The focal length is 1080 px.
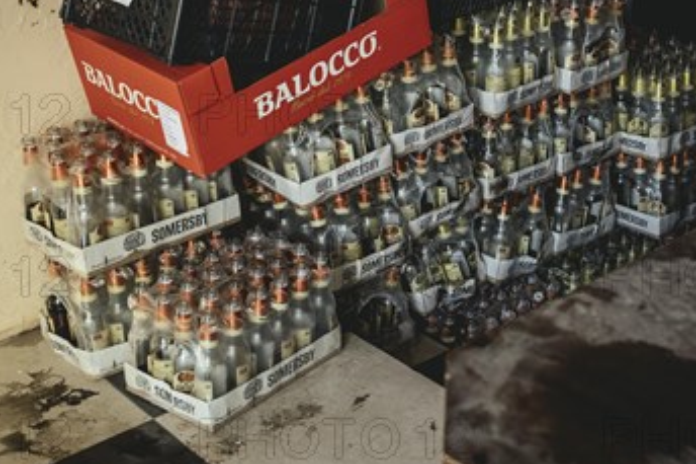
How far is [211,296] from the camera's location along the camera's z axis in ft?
9.10

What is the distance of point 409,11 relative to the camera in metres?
2.99

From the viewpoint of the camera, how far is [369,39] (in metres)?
2.91

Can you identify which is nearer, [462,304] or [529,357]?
[529,357]

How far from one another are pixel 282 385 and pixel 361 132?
75cm

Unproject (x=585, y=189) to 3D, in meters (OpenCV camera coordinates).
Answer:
(0.82, -0.15, 3.68)

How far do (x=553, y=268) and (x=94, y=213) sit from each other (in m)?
1.65

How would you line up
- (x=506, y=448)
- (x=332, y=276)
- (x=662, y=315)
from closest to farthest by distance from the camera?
1. (x=506, y=448)
2. (x=662, y=315)
3. (x=332, y=276)

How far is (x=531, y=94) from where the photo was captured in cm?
336

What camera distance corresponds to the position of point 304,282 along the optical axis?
2.86 meters

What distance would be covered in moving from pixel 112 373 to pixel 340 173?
0.86 meters

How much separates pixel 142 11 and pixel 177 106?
11.2 inches

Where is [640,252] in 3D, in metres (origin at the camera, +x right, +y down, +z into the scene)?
(1.06, 0.07, 3.87)

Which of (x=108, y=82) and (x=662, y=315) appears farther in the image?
(x=108, y=82)

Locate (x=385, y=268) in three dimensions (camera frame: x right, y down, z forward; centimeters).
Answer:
(11, 11, 326)

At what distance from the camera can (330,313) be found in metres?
3.03

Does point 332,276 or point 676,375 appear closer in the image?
point 676,375

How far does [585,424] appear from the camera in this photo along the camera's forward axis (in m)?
1.51

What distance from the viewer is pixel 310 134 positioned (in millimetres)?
3030

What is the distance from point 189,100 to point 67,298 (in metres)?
0.82

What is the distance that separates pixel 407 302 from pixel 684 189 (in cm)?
111

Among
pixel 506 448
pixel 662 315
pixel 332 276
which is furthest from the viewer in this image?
pixel 332 276

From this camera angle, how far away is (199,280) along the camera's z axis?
2.90m
